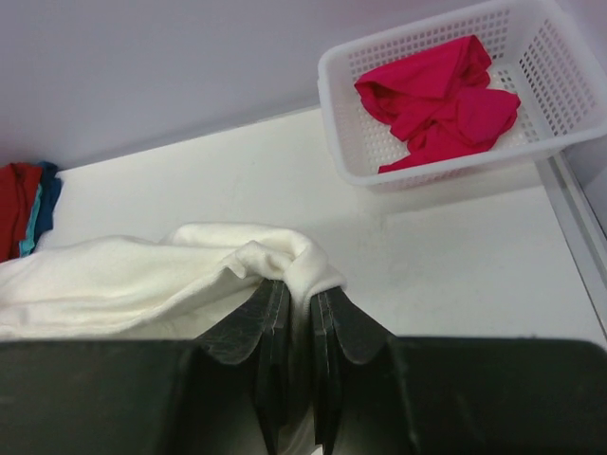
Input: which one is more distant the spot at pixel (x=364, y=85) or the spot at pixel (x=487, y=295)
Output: spot at pixel (x=364, y=85)
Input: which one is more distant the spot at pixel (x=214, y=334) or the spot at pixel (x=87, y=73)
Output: spot at pixel (x=87, y=73)
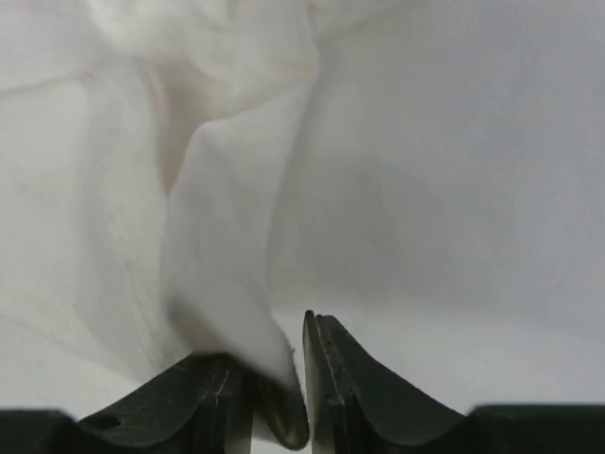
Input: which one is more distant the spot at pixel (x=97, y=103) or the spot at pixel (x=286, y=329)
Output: spot at pixel (x=286, y=329)
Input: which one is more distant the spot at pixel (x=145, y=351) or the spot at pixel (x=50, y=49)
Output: spot at pixel (x=145, y=351)
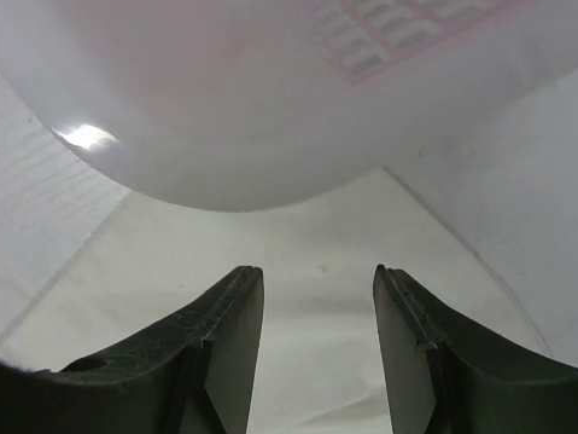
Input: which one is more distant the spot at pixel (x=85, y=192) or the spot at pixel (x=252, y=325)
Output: spot at pixel (x=85, y=192)
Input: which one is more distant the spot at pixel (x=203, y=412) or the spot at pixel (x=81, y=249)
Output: spot at pixel (x=81, y=249)
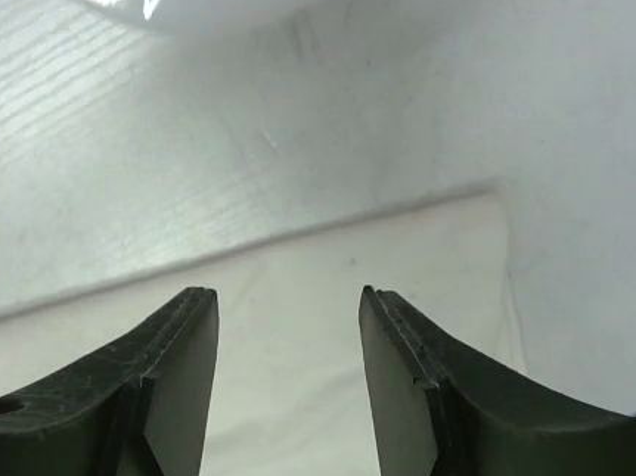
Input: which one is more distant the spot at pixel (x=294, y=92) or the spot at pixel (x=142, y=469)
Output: spot at pixel (x=294, y=92)
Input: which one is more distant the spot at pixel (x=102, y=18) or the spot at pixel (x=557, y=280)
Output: spot at pixel (x=557, y=280)
